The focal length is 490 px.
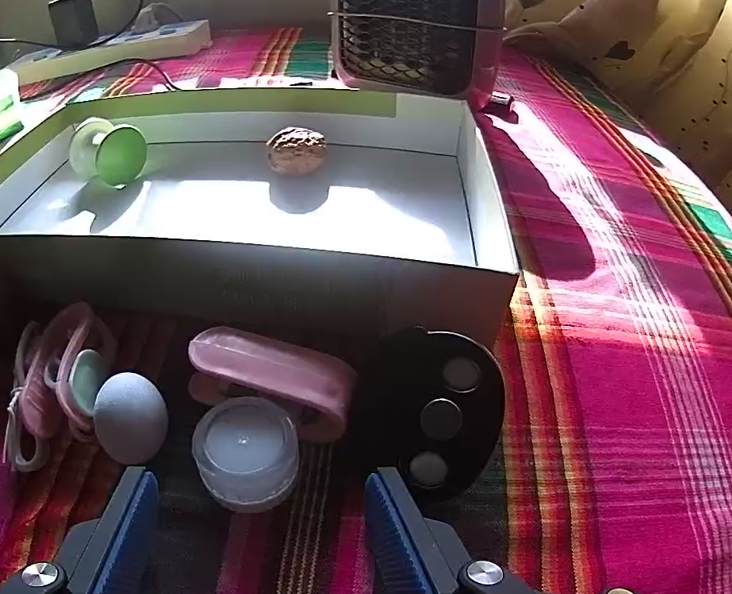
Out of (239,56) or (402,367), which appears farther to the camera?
(239,56)

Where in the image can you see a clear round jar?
[247,455]

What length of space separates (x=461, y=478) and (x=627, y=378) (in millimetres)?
89

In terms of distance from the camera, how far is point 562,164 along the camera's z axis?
286 mm

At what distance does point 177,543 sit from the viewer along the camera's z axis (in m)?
0.109

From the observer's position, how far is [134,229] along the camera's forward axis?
0.669 feet

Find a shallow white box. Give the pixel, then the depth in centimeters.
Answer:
(229, 288), 15.2 centimeters

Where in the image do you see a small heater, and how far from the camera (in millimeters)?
[418, 13], 279 millimeters

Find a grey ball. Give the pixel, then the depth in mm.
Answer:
[131, 417], 116 mm

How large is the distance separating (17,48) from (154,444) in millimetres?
779

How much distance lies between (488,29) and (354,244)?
0.605ft

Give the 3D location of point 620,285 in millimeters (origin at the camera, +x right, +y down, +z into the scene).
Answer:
(117, -8, 203)

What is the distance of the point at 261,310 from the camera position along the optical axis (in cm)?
15.9

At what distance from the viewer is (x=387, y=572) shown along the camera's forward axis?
91 mm

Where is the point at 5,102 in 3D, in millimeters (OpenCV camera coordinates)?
(-272, -169, 290)

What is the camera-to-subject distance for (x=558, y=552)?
0.116 m

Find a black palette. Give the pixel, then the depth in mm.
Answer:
[444, 415], 121 mm

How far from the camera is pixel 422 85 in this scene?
0.306 metres

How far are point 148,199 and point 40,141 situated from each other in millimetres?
90

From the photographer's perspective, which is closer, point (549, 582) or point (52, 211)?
point (549, 582)

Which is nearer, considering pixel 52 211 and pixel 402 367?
pixel 402 367

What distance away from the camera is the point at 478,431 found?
12.1 cm

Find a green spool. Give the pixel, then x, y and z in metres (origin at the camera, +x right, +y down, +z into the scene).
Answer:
(107, 149), at (-0.125, -0.079, 0.215)
